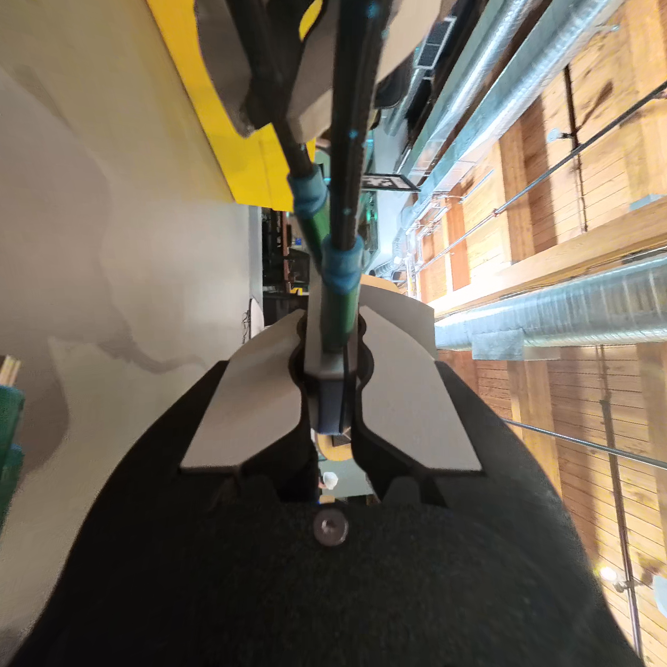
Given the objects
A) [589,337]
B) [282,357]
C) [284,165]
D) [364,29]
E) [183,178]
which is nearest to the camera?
[364,29]

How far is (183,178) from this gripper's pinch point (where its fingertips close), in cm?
17.2

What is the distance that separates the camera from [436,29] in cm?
382.6

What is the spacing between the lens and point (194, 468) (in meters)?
0.06

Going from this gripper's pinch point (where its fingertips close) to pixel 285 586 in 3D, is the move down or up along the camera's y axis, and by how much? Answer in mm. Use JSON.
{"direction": "down", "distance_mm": 48}

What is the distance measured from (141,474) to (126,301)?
108 mm

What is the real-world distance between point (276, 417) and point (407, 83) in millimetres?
199

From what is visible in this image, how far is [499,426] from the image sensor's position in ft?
0.24

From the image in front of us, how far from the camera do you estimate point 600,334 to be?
1784mm

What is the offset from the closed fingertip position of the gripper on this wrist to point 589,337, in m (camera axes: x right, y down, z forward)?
(1.703, 0.039, 1.722)

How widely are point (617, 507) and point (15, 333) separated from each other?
12.409 feet

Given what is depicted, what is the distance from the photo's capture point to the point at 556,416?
303.6 centimetres

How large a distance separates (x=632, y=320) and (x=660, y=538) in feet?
6.46

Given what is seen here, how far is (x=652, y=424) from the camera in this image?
189.4cm

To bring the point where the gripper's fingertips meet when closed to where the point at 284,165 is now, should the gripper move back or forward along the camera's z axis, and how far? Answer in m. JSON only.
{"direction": "forward", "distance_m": 0.156}

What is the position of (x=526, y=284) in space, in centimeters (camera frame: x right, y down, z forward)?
(187.8, -47.8, 271.9)

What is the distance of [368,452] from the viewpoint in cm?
7.1

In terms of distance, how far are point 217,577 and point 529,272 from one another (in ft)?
10.58

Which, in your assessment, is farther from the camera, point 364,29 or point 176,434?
point 176,434

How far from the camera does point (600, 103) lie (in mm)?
2496

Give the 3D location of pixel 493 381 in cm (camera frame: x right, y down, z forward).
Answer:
(226.6, 67.8, 397.2)

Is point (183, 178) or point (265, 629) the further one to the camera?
point (183, 178)

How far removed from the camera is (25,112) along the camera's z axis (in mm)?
88

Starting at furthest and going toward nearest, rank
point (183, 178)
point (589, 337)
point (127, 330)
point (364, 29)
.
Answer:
point (589, 337) → point (183, 178) → point (127, 330) → point (364, 29)

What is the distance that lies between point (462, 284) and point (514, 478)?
4909mm

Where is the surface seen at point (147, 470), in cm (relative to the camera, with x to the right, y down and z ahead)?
(-4.1, 3.0, 6.1)

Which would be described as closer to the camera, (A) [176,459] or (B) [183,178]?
(A) [176,459]
